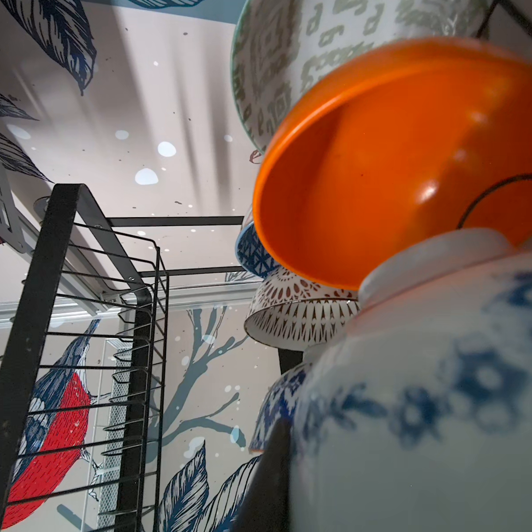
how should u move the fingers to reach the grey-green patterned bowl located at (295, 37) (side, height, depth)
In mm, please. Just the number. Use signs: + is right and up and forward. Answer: (-8, 118, 135)
